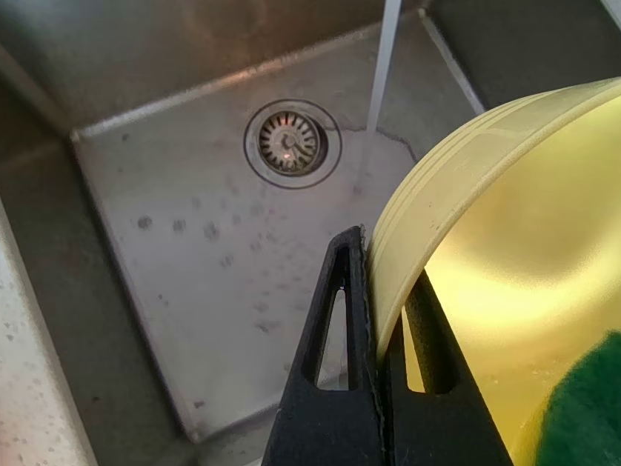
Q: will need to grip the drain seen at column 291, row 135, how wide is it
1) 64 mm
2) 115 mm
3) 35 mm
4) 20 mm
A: 2)
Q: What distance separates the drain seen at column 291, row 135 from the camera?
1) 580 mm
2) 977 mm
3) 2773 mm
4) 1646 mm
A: 1)
